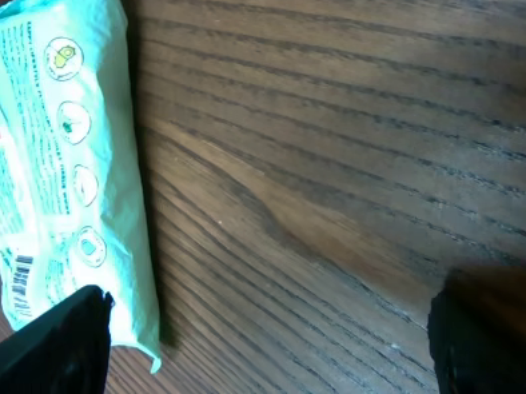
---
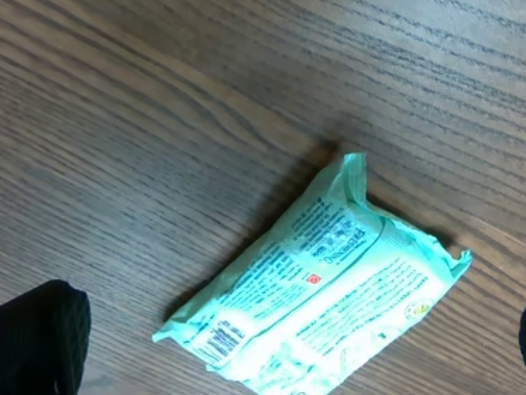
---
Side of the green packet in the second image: right.
